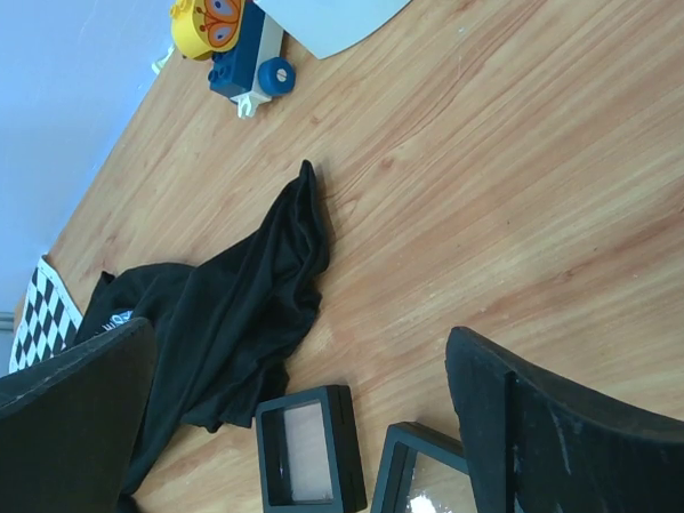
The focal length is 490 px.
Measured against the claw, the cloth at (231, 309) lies left.
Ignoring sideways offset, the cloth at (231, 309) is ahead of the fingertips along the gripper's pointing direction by 4.3 inches.
